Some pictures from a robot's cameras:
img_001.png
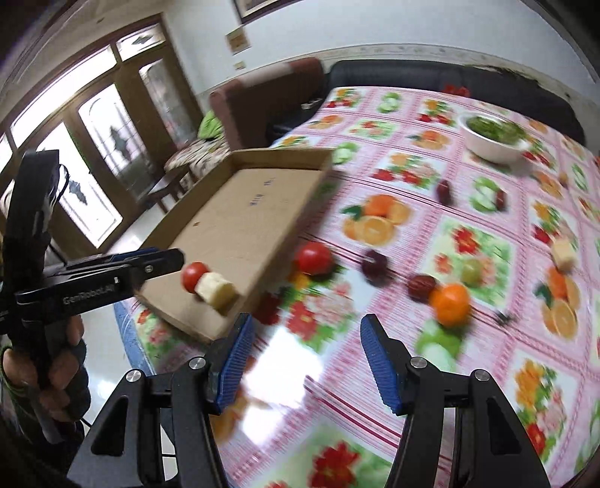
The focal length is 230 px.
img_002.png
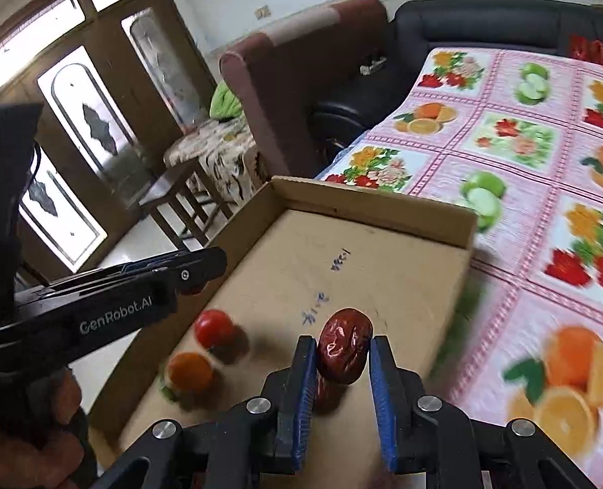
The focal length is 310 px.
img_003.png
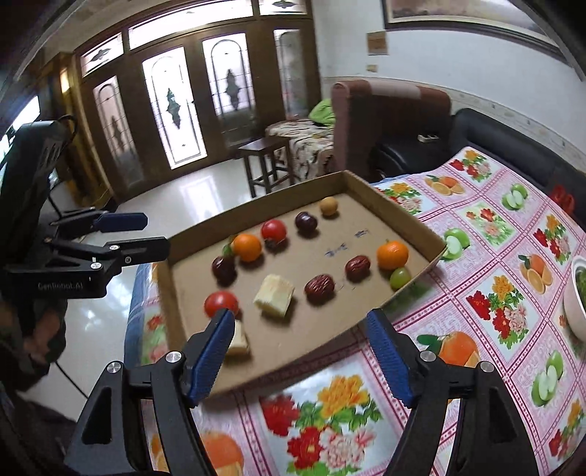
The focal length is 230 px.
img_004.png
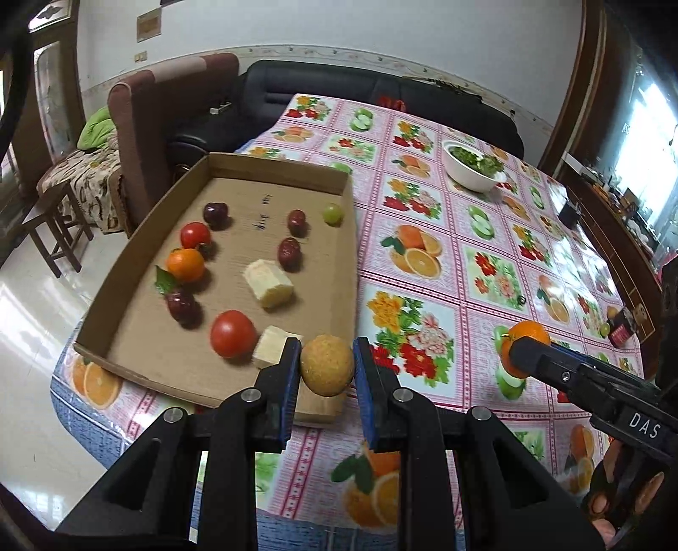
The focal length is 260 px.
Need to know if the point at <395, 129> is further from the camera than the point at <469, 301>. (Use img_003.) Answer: Yep
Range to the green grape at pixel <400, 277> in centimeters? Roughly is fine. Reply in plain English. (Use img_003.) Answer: The green grape at pixel <400, 277> lies at roughly 21 cm from the camera.
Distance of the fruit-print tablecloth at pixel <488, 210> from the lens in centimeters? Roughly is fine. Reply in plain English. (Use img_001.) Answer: Judging by eye, the fruit-print tablecloth at pixel <488, 210> is 22 cm from the camera.
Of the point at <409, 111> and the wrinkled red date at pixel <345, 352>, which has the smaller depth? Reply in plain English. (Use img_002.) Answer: In the comparison between the point at <409, 111> and the wrinkled red date at pixel <345, 352>, the closer to the camera is the wrinkled red date at pixel <345, 352>.
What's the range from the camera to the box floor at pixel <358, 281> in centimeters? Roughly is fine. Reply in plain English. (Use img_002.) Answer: The estimated depth of the box floor at pixel <358, 281> from the camera is 23 cm.
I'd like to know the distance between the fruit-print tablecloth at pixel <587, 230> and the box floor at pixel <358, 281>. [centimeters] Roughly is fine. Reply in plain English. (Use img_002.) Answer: The Euclidean distance from the fruit-print tablecloth at pixel <587, 230> to the box floor at pixel <358, 281> measures 20 cm.
